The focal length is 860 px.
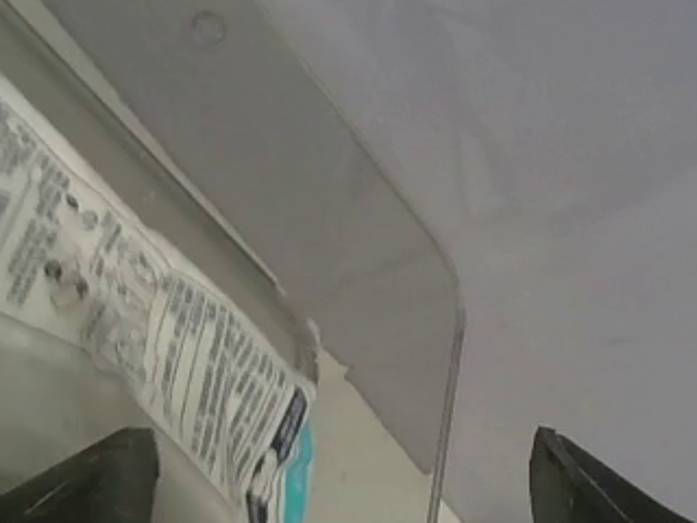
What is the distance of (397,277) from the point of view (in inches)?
12.07

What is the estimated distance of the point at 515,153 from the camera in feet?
0.867

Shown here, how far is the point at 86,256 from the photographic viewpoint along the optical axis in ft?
0.560

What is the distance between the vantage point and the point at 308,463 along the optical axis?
213 millimetres

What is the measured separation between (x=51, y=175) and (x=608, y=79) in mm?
149

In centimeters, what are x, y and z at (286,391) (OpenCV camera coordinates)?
(-1.6, 3.3, 21.3)

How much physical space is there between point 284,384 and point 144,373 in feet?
0.163

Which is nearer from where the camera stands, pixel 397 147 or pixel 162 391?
pixel 162 391

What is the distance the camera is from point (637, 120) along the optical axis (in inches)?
9.60

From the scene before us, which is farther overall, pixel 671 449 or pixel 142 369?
pixel 671 449

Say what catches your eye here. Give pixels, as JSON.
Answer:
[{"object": "pale-blue clear sachet packet", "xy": [68, 282]}]

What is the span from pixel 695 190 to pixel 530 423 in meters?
0.300

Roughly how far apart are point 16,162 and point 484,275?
0.169m

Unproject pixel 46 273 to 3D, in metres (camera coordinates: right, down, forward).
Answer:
(-0.056, 0.002, 0.161)

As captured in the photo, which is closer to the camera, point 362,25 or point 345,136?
point 362,25

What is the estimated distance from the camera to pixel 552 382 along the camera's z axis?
1.654 feet

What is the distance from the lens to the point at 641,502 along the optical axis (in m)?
0.105

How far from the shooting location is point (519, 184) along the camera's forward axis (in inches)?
10.64
